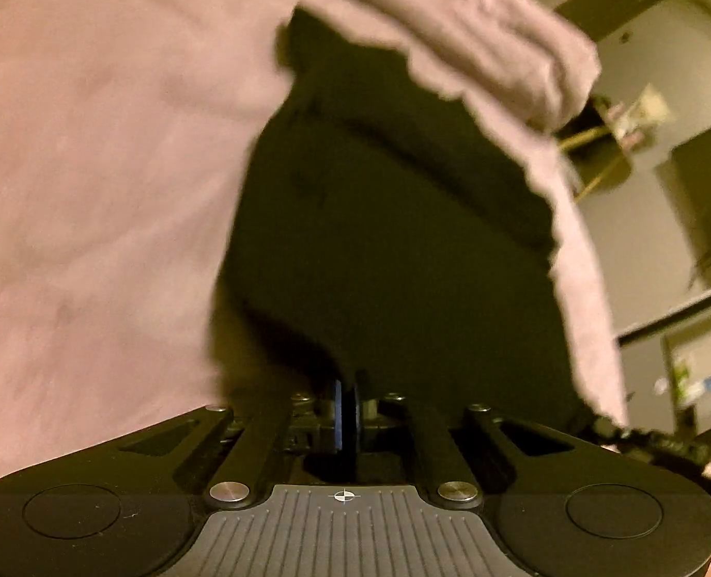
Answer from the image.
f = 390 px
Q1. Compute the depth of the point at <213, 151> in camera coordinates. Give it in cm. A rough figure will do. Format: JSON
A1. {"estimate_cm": 23}

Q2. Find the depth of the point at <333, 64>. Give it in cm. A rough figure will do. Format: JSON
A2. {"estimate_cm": 34}

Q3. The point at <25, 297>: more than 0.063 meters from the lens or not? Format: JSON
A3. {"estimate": true}

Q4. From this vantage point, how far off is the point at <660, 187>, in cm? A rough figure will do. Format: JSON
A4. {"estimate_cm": 164}

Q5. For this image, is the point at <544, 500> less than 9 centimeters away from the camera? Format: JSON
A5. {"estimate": true}

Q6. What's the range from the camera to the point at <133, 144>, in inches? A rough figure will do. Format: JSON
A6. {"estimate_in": 8}

